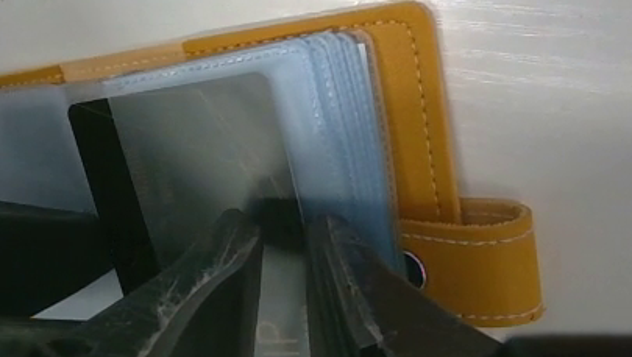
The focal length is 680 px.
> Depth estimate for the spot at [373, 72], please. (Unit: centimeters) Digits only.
14.0
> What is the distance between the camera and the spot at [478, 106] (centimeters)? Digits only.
13.6
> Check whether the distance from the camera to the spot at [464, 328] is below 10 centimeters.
Yes
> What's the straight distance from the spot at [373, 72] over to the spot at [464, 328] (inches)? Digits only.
2.7
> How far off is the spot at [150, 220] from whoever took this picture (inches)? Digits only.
6.8
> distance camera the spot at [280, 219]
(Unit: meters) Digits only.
0.156
